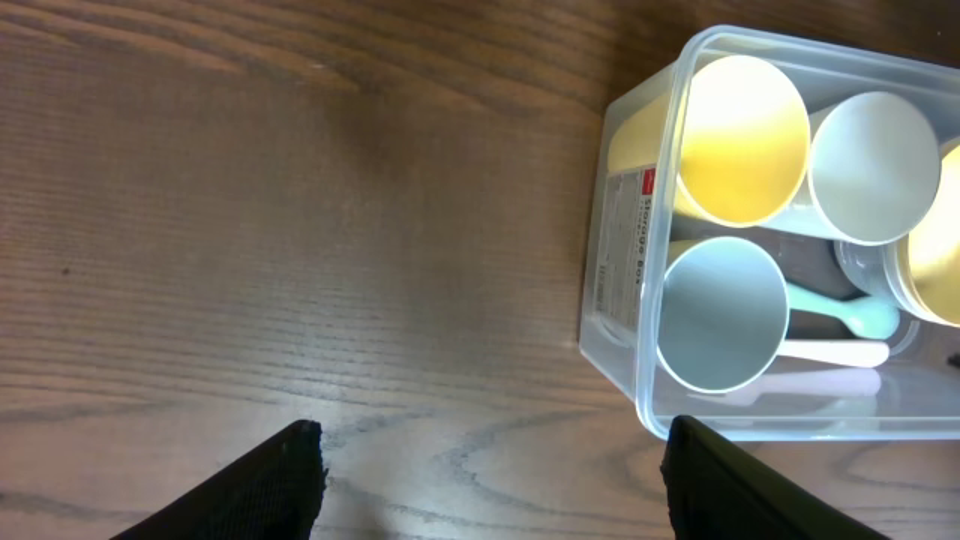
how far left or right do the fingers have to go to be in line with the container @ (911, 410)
Probably 263 mm right.

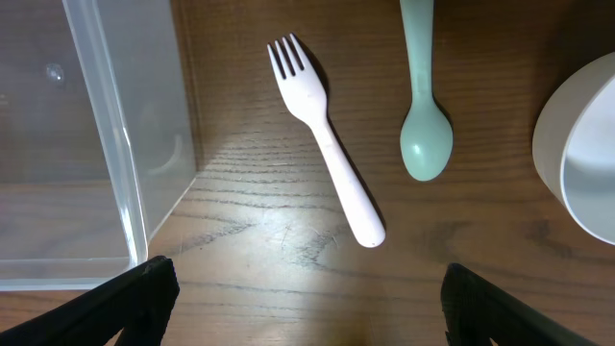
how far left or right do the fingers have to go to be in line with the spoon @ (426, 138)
Probably 77 mm right.

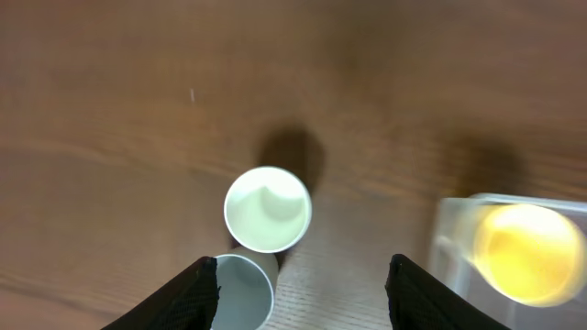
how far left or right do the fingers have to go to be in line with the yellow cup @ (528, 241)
Probably 188 mm right.

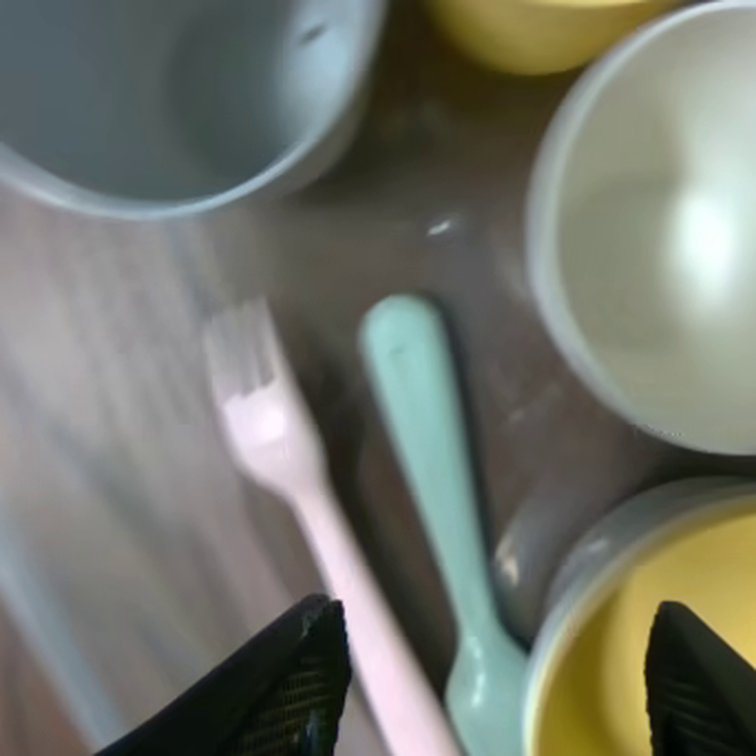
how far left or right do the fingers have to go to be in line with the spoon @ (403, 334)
Probably 25 mm left.

